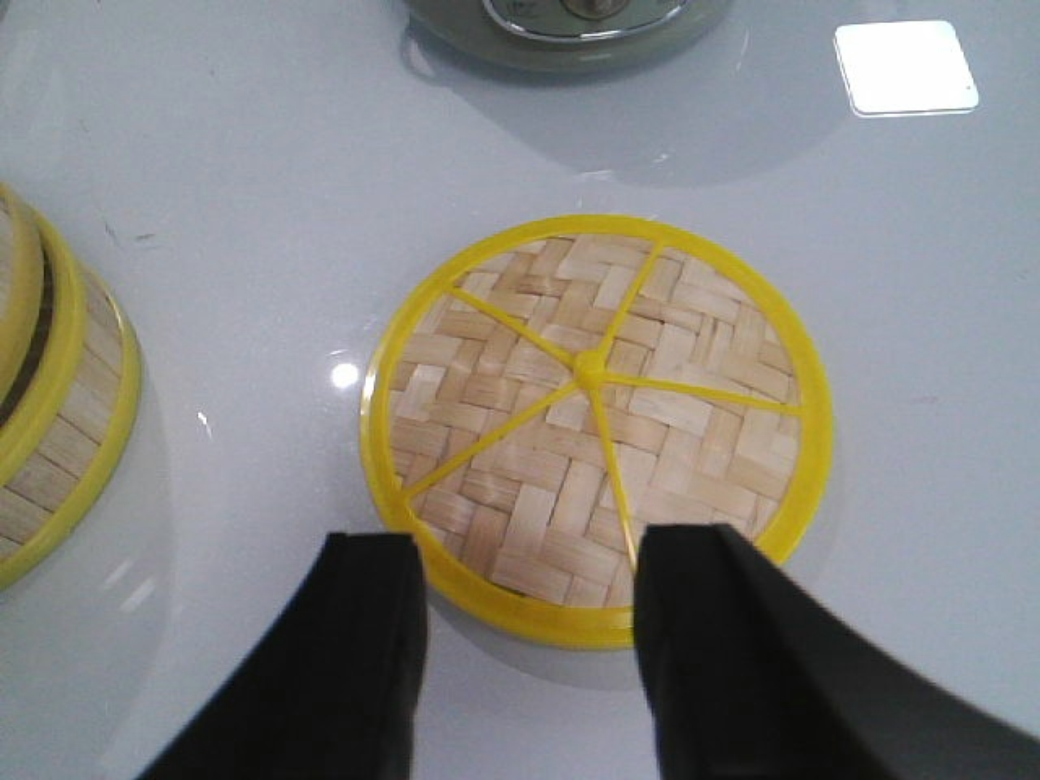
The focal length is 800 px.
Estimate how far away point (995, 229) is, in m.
0.436
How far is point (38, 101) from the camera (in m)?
0.530
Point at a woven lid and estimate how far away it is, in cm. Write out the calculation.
Location: (593, 381)
Edges: (398, 527), (792, 312)
Apparent span = √((792 − 398)² + (527 − 312)²) = 449 px
Physical span ≈ 21.6 cm
Depth = focal length × physical span ÷ apparent span = 800 × 21.6 ÷ 449 = 38.5 cm
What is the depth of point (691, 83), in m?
0.504
